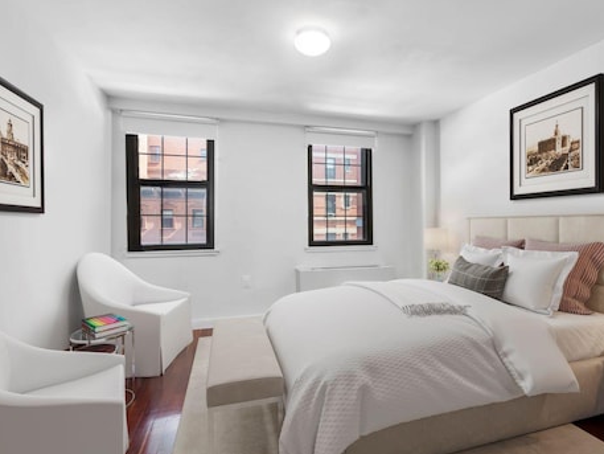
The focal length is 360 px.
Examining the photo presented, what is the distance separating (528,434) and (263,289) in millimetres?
3040

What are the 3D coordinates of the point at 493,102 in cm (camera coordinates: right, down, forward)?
(200, -129, 356)

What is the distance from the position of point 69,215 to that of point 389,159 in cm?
357

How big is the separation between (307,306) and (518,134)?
2572 millimetres

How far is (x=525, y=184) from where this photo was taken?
10.4ft

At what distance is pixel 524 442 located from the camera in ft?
6.22

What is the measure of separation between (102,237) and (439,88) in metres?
3.65

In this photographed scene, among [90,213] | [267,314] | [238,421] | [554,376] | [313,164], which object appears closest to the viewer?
[554,376]

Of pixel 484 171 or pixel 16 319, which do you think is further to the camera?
pixel 484 171

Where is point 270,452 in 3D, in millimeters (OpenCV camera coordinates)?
(-153, 1172, 1966)

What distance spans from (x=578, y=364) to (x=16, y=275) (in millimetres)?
3365

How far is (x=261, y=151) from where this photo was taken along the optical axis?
4.40m

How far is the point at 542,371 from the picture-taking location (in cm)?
178

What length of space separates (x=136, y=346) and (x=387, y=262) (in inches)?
122

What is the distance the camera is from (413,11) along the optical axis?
217 centimetres

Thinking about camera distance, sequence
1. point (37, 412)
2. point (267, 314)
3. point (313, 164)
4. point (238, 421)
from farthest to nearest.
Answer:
point (313, 164) > point (267, 314) > point (238, 421) > point (37, 412)

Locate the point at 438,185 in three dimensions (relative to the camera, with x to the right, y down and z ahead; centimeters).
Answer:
(177, -53, 451)

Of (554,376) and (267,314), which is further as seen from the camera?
(267,314)

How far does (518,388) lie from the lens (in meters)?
1.81

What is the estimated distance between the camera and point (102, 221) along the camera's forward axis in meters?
3.83

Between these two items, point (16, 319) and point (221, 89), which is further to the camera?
point (221, 89)

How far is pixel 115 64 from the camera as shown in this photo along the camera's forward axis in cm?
314

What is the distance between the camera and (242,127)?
4.34 metres
